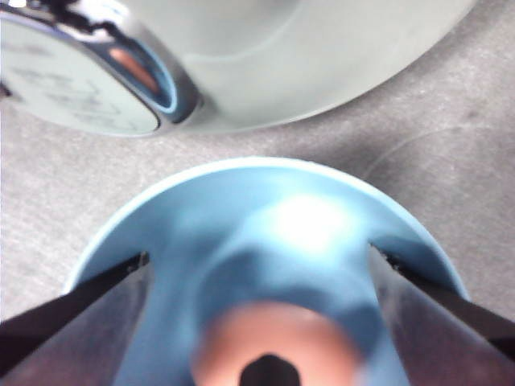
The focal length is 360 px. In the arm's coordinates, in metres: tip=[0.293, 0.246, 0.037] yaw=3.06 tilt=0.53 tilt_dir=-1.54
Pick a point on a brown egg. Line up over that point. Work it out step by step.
Brown egg: pixel (273, 346)
Spot straight below the gripper: (265, 260)
Error right in the picture: about 0.004 m
Error up in the picture: about -0.028 m
Picture right, in the arm's axes = (cos(yaw), sin(yaw)) = (cos(3.06), sin(3.06)) = (-0.997, 0.082)
Picture up, in the arm's axes = (-sin(yaw), cos(yaw)) = (-0.082, -0.997)
Move = error right * picture right + error up * picture up = 0.004 * (-0.997, 0.082) + (-0.028) * (-0.082, -0.997) = (-0.002, 0.028) m
Target = tip + move = (0.293, 0.246) + (-0.002, 0.028) = (0.291, 0.274) m
Distance to move = sqrt((-0.002)^2 + 0.028^2) = 0.028 m
Already lined up (within 0.02 m)? 0.028 >= 0.02, so no
